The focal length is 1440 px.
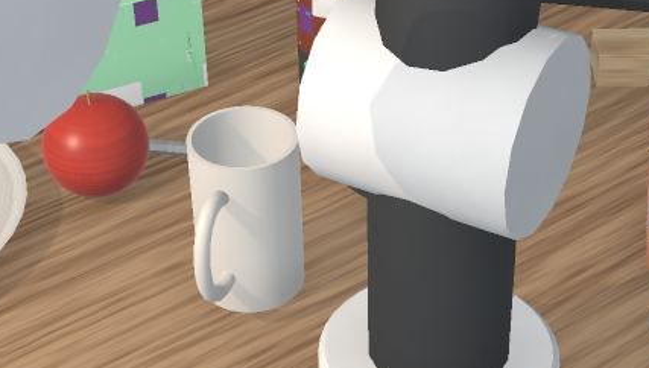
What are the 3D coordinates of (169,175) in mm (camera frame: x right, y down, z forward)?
(-111, -6, 1030)

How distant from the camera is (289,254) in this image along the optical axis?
0.90 m

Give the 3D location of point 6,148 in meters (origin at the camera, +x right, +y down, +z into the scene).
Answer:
(-0.227, -0.025, 1.021)

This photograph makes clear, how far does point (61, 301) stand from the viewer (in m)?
0.92

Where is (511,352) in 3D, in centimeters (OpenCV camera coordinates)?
(10.6, 9.5, 82.7)

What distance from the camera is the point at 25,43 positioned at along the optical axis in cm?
47.8

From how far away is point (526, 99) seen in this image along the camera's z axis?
664 mm

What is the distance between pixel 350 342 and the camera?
83.5 cm

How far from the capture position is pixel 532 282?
36.56 inches

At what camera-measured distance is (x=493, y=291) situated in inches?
30.21

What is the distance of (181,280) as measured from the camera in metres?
0.94

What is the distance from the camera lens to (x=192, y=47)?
1.10 meters
